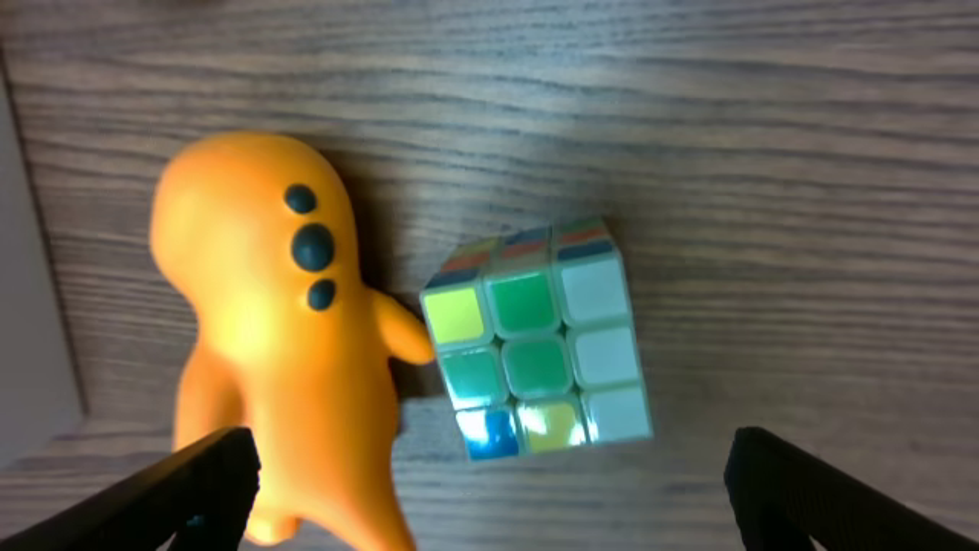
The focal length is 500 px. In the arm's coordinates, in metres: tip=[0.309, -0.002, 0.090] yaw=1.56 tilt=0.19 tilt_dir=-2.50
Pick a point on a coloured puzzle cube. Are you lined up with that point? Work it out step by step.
Coloured puzzle cube: pixel (525, 296)
Where the gripper would land: (504, 353)
Offset right in the picture ~ 0.006 m
Offset up in the picture ~ 0.017 m
Picture right, in the arm's axes = (cos(yaw), sin(yaw)) = (cos(1.56), sin(1.56)) = (0.011, 1.000)
Picture up, in the arm's axes = (-sin(yaw), cos(yaw)) = (-1.000, 0.011)
Move = offset right * picture right + offset up * picture up = 0.006 * (0.011, 1.000) + 0.017 * (-1.000, 0.011) = (-0.017, 0.006) m
Goal = tip + move = (0.309, -0.002) + (-0.017, 0.006) = (0.292, 0.004) m
Distance to move = sqrt((-0.017)**2 + 0.006**2) = 0.018 m
Lined up (within 0.02 m)? 0.018 < 0.02, so yes
